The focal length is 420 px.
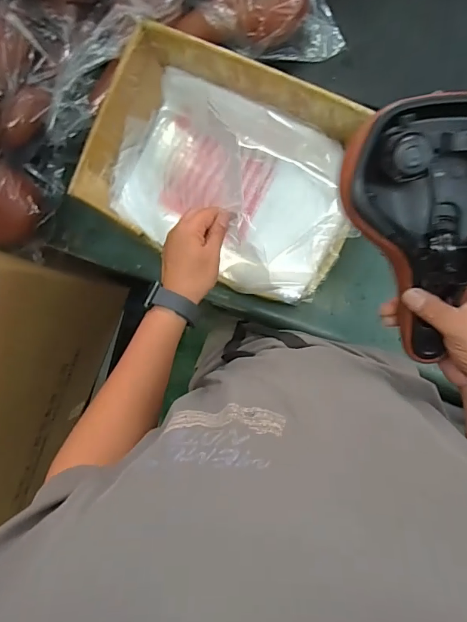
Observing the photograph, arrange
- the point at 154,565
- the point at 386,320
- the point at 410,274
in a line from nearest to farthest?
1. the point at 154,565
2. the point at 410,274
3. the point at 386,320

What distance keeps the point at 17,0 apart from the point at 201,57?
12.74 inches

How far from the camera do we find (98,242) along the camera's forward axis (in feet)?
3.088

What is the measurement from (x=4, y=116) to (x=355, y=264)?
687mm

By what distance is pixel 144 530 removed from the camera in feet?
0.707

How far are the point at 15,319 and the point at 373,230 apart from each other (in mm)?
674

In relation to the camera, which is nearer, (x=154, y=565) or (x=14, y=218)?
(x=154, y=565)

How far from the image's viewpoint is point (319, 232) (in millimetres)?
754

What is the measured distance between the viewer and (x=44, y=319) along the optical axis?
0.881 metres

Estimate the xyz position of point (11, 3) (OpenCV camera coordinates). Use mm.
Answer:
(-362, -500, 684)

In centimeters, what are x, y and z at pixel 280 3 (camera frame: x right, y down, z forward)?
(8.2, -54.1, 73.9)

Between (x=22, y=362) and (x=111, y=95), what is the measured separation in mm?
534

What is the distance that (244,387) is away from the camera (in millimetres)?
366

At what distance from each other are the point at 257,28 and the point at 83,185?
0.420 metres

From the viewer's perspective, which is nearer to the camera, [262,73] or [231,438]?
[231,438]

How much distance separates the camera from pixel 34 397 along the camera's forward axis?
91.4 cm

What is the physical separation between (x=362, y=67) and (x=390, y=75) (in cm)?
5.5

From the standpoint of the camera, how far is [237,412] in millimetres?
303

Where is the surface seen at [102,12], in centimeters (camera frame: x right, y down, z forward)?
(-22.1, -50.5, 71.1)

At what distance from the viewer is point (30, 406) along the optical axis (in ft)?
2.985

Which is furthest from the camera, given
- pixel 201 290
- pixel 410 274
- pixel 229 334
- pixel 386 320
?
pixel 229 334

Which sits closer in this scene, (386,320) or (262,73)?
(386,320)

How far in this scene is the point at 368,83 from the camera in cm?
81.3
